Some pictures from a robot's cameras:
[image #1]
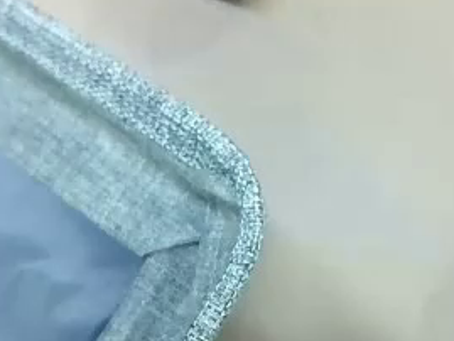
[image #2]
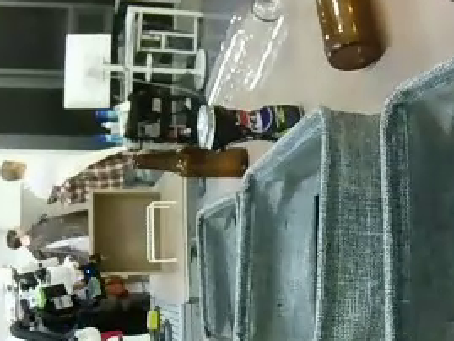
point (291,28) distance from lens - 83.7 centimeters
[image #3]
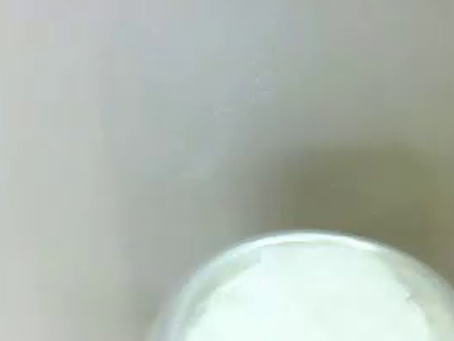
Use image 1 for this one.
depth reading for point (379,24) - 28.4 centimeters
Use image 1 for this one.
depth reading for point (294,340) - 25.4 centimeters
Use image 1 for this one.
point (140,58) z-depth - 27.3 centimeters
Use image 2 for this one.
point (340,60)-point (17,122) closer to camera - point (340,60)
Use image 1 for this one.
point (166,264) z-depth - 24.1 centimeters
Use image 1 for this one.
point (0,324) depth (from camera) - 24.3 centimeters
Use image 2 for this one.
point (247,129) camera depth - 76.1 centimeters
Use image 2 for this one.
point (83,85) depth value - 514.4 centimeters
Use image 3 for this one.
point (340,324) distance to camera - 9.3 centimeters
